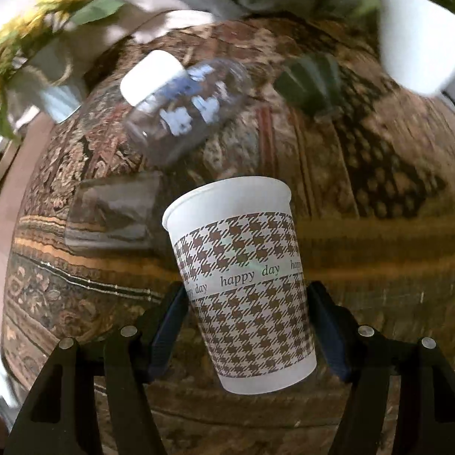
If this photo were flipped horizontally, which side would the dark green cup at [308, 80] be on, right or left?
Options: left | right
left
Viewed upside down, would the dark green cup at [308, 80] look higher in the photo than the paper cup at [243, 283]?
Options: no | yes
no
